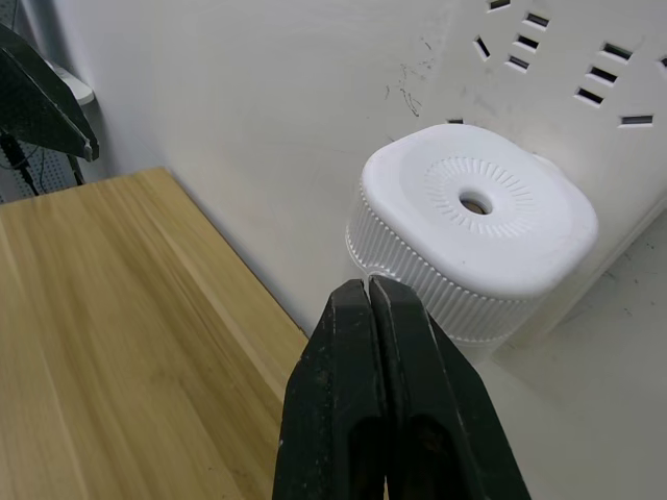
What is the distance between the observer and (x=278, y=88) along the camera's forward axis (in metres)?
0.261

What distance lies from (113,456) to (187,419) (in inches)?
2.01

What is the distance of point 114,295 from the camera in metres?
0.372

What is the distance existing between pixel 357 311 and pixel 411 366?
17mm

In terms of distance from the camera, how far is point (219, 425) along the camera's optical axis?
0.982ft

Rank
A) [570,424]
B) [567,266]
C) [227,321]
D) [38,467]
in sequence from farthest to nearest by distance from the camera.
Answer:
1. [227,321]
2. [38,467]
3. [570,424]
4. [567,266]

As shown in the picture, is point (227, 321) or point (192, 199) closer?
point (227, 321)

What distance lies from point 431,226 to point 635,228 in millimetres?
65

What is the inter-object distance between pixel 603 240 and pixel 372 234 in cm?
7.3

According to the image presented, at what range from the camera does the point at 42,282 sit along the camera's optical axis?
370 mm

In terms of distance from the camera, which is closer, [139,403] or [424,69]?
[424,69]

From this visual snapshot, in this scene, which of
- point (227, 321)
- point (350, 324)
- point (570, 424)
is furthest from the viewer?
point (227, 321)

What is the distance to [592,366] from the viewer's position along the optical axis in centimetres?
15.5

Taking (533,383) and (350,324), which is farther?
(533,383)

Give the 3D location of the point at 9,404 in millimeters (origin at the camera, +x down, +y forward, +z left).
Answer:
(114, 287, 232)

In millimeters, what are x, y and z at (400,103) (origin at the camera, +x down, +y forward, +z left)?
(-66, 189, -31)

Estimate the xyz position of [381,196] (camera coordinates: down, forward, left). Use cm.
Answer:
(-1.2, 9.7, -1.1)

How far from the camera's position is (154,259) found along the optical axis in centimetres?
41.3

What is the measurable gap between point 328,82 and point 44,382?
0.985ft

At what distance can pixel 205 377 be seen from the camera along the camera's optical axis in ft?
1.067

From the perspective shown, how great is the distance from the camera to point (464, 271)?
87 millimetres

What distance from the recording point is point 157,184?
50.8cm

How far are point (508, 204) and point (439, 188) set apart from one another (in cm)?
1.8
